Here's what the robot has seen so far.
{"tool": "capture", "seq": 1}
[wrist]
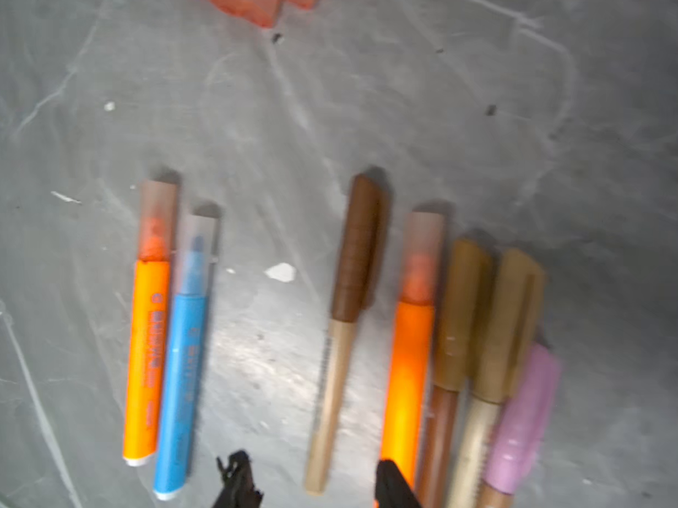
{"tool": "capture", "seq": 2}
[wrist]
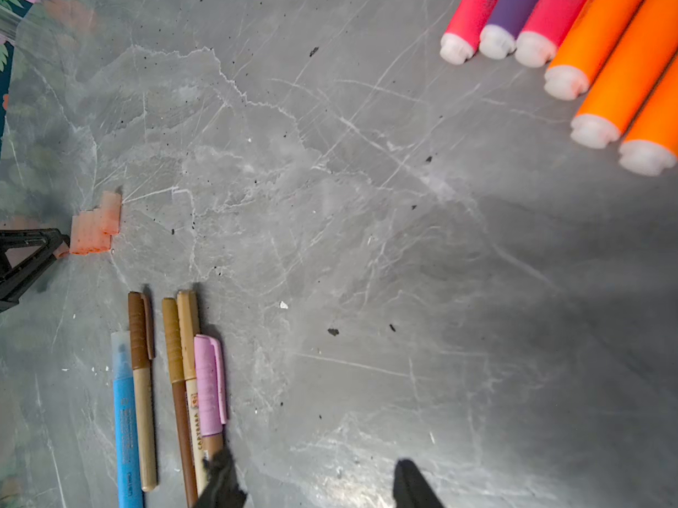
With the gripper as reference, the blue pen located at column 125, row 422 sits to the left.
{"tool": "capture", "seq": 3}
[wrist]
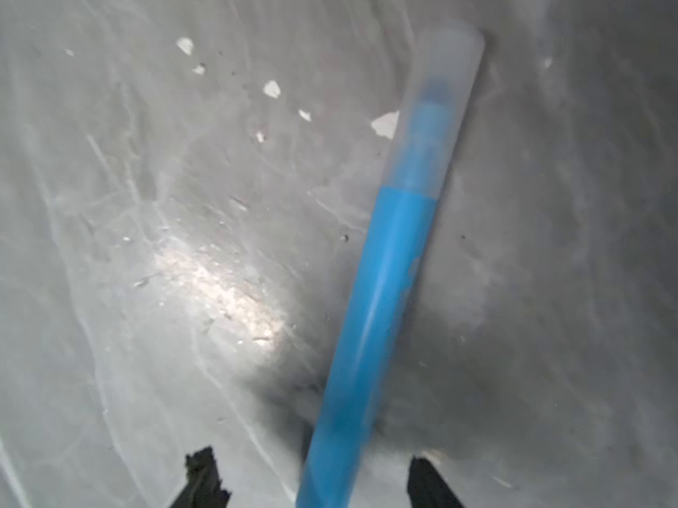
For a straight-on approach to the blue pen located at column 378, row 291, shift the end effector 0.017 meters to the right and 0.042 meters up.
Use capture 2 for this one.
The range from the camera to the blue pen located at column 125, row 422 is 0.282 meters.
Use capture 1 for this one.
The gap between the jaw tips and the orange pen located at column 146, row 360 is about 0.115 meters.
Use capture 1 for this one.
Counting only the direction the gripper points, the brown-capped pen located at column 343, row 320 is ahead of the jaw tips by 0.072 meters.
